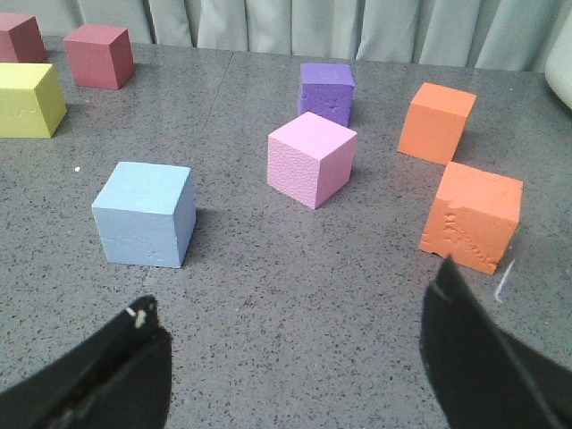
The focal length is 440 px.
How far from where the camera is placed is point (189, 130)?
0.52 m

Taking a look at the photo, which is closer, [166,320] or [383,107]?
[166,320]

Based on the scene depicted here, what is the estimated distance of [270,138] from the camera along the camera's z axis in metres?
0.41

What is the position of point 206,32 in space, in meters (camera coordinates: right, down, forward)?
(-0.120, -0.269, 0.694)

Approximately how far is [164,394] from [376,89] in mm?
574

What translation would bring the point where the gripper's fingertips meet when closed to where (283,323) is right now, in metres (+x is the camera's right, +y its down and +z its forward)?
(-0.003, 0.055, 0.208)

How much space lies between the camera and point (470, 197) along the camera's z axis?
350mm

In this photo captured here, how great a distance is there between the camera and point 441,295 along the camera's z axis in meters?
0.11

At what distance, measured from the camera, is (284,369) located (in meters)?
0.30

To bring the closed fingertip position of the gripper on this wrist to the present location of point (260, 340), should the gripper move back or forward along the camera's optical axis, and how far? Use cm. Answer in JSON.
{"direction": "forward", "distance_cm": 19.6}

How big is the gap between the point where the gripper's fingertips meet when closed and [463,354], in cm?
4.2

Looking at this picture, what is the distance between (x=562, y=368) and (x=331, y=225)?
32.9 centimetres

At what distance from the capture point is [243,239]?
1.271 feet

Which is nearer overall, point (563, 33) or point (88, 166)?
point (88, 166)

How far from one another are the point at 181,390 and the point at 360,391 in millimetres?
115

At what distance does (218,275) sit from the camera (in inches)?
13.97

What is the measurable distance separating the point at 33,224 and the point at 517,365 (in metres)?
0.41

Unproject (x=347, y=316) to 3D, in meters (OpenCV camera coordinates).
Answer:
(0.048, 0.084, 0.330)

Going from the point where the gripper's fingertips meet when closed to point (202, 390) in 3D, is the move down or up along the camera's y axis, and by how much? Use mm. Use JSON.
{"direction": "down", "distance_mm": 87}

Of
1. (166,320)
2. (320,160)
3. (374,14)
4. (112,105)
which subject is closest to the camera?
(166,320)

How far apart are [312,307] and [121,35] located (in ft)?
1.46

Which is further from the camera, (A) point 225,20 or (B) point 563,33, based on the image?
(A) point 225,20

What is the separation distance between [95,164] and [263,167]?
0.570 ft

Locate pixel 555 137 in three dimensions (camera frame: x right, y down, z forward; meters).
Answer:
(0.335, -0.082, 0.546)

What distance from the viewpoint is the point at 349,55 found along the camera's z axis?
0.70 metres

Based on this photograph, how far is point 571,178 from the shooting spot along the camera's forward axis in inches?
18.94

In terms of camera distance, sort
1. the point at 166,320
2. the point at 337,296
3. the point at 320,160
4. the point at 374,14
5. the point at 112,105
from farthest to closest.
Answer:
the point at 374,14
the point at 112,105
the point at 320,160
the point at 337,296
the point at 166,320
